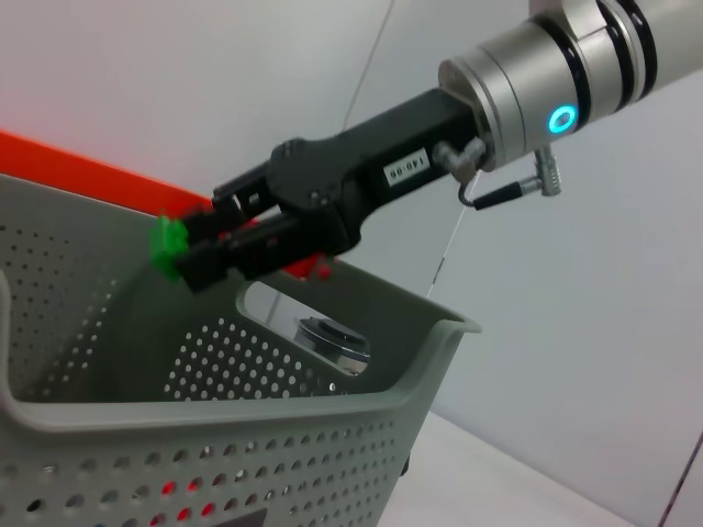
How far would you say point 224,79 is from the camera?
50.6 cm

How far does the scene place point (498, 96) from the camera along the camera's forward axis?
31.3cm

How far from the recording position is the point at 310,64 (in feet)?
1.883

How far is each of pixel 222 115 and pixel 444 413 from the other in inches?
23.99

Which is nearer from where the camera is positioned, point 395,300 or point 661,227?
point 395,300

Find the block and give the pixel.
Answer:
(168, 240)

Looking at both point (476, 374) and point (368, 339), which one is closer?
point (368, 339)

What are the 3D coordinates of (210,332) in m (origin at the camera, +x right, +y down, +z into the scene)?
(-0.094, 0.045, 0.469)

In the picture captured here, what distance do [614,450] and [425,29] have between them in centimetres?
57.1

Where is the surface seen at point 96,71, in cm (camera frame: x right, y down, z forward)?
(-15.6, -12.4, 42.4)

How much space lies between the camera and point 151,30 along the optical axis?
0.444m

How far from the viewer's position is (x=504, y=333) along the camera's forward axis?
0.942m

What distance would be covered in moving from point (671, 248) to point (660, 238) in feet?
0.059

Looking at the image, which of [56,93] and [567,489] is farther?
[567,489]

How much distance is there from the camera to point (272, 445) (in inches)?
9.11

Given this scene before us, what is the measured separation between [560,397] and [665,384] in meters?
0.128

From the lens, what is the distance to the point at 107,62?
16.85 inches

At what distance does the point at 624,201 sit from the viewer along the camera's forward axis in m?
0.885
